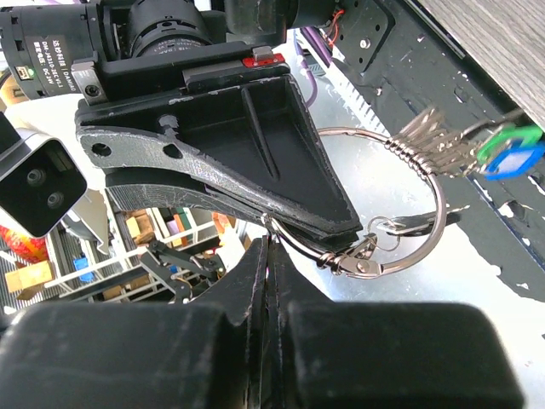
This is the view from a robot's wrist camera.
**Question:** Give me the depth of the surface at (158, 233). No need to be exact.
**Answer:** About 297 centimetres.

**Question:** how far is it the surface at (469, 72) to the surface at (464, 264)
No need to be exact.
**Answer:** About 19 centimetres.

**Question:** Tell me the distance from the viewpoint to the surface at (358, 39). No need to be exact.
**Answer:** About 36 centimetres.

**Question:** What's the distance from my viewpoint to the surface at (469, 72)? No need to be exact.
**Answer:** About 28 centimetres.

**Question:** Estimate the camera's range to the surface at (341, 146). No need to be exact.
**Answer:** About 46 centimetres.

**Question:** Less than 29 centimetres between the lens and the surface at (334, 27)?
**Answer:** No.

**Question:** how far away is the surface at (142, 281) from the camera in this shot
No need to be exact.
**Answer:** About 317 centimetres.

